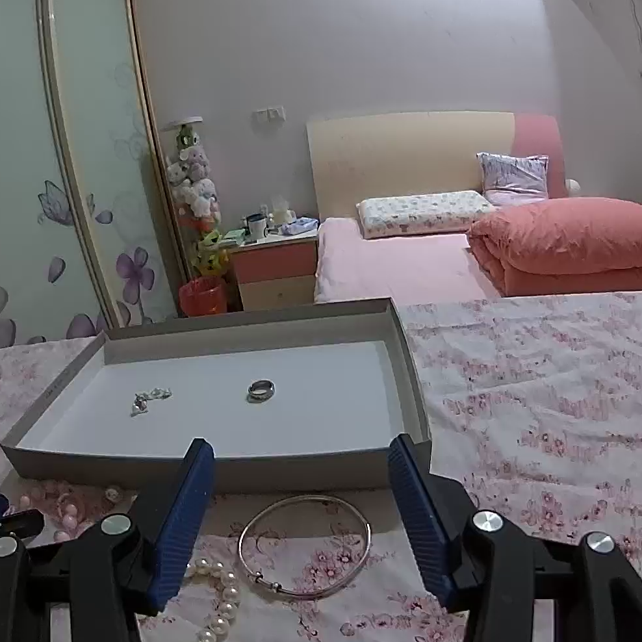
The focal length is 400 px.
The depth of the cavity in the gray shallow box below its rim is 1.2in.
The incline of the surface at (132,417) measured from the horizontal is 2 deg.
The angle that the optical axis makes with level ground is 25 deg.
